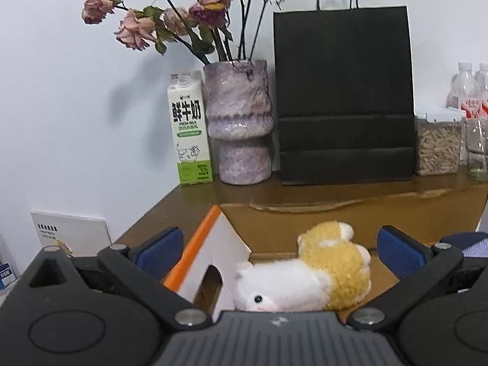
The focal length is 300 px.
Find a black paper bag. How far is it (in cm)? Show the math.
Location: (344, 93)
Opposite edges: (276, 99), (413, 90)
Size in the image = sqrt((413 - 276)**2 + (99 - 90)**2) = 137 px
Physical size ~ 25.2 cm
Depth = focal length * physical size / size in the image = 300 * 25.2 / 137 = 55.2 cm
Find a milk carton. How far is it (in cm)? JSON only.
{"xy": [190, 133], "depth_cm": 60.1}
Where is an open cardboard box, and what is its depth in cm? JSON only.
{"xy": [365, 211], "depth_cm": 31.8}
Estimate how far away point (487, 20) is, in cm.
54.5
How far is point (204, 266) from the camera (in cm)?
24.1
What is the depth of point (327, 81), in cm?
53.2
